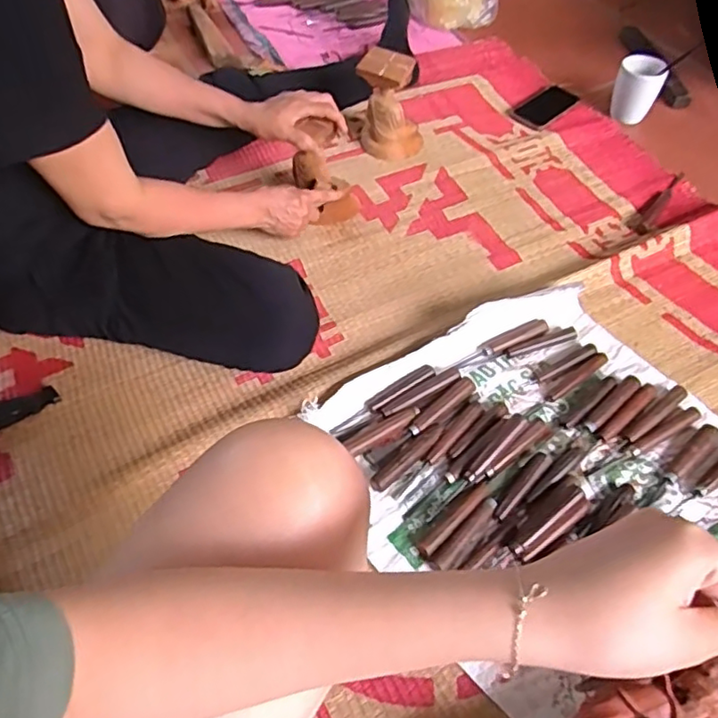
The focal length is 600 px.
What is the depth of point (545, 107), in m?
1.226
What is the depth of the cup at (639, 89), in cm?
117.9
